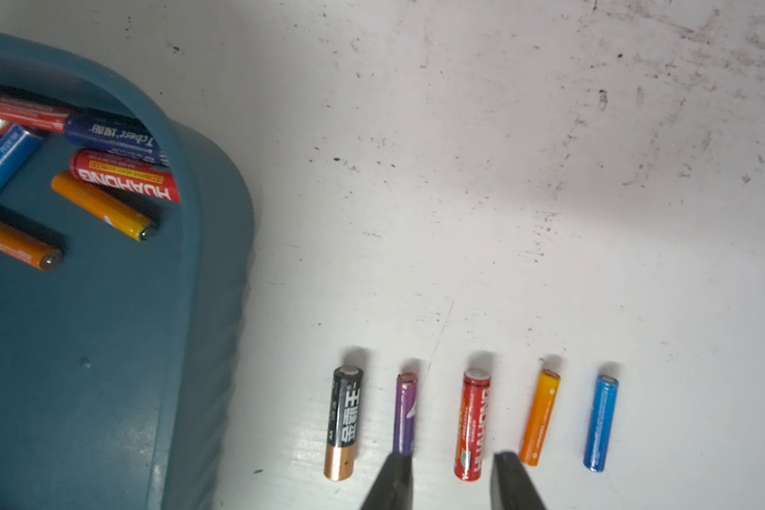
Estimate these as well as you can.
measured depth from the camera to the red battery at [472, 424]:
18.3 centimeters
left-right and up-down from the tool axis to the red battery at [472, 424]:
right by 1.3 centimeters, down by 6.1 centimeters
